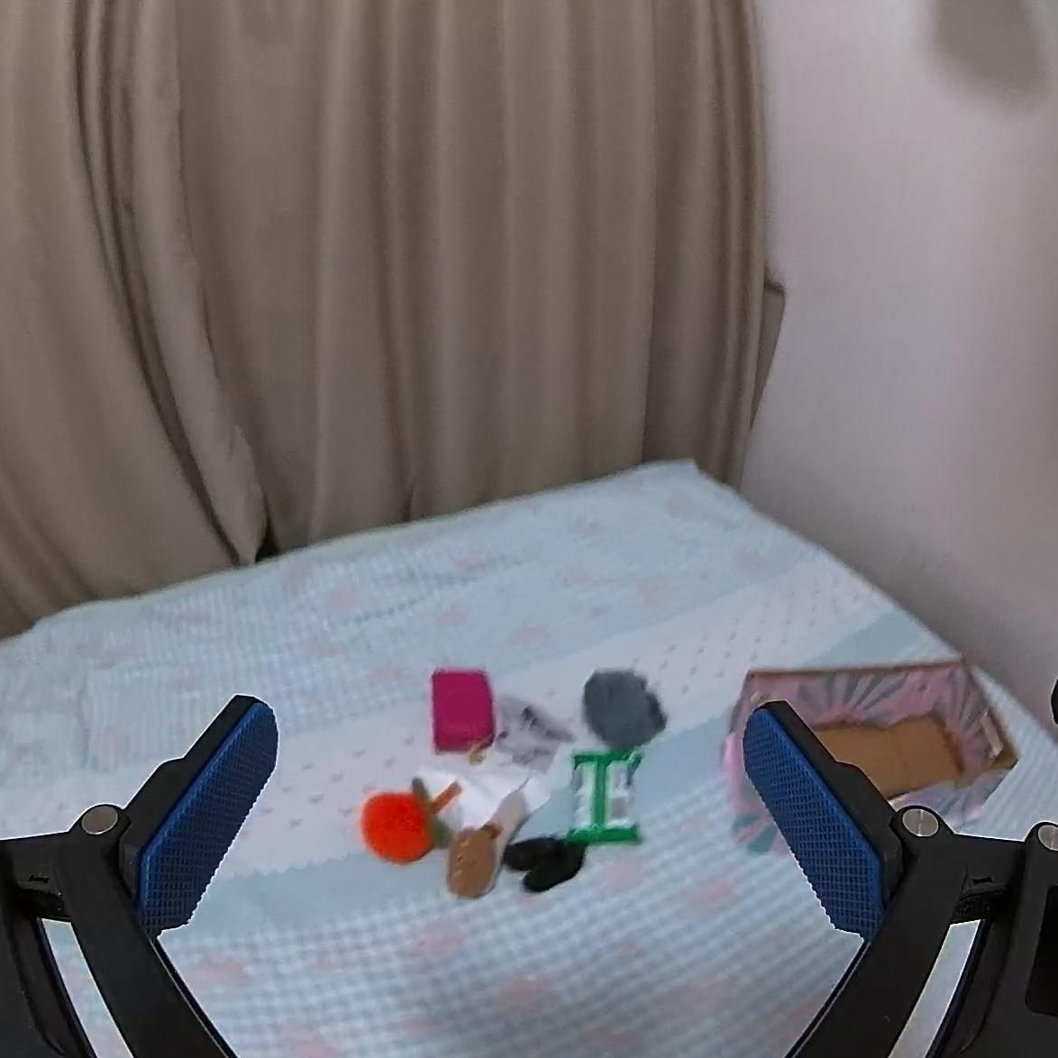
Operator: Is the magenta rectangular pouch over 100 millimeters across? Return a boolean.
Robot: False
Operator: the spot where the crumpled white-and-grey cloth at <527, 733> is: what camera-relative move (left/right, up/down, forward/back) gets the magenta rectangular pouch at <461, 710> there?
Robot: 80 millimeters to the right, 31 millimeters down, 7 millimeters forward
